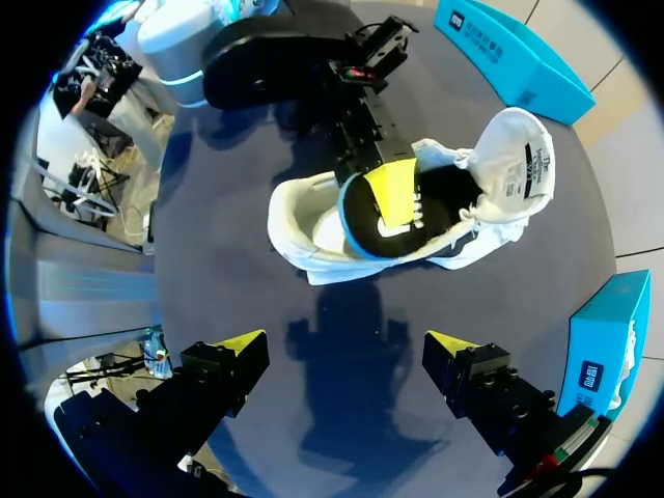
For this image, determine the depth of pixel (259, 193). [centimetres]
24.3 centimetres

Tell me which of pixel (502, 186) and pixel (218, 234) is more distant from the lens.
pixel (218, 234)

Tell me the distance from the viewpoint to pixel (241, 187). [centimetres]
24.5 centimetres

